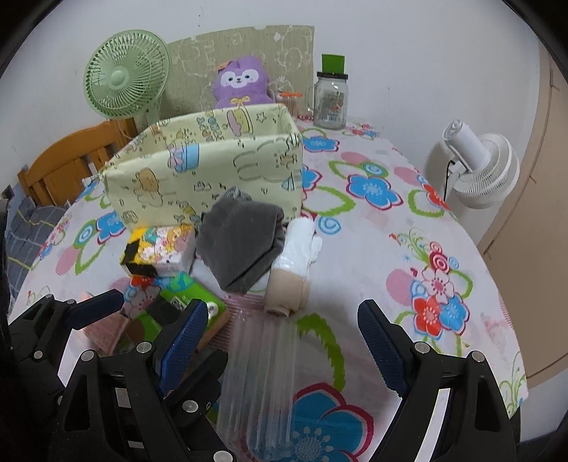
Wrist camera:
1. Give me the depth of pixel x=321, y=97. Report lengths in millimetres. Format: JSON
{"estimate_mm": 407}
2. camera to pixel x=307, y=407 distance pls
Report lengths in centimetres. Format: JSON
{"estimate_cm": 11}
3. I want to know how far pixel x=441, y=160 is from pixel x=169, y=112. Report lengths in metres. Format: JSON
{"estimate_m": 0.96}
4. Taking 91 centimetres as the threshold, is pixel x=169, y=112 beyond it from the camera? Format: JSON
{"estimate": false}
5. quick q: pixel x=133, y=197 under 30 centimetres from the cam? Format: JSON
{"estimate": true}
